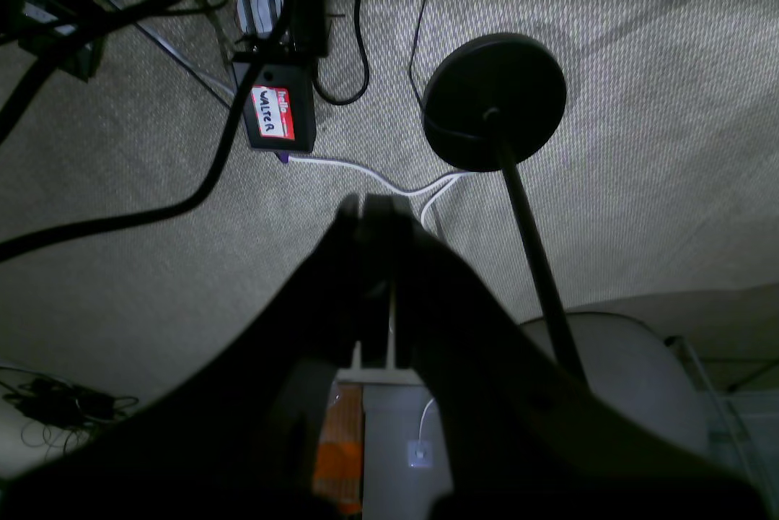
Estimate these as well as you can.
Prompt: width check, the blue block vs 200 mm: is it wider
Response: I'd need a view that shows the blue block, and this one doesn't.

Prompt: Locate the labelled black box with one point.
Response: x=278, y=115

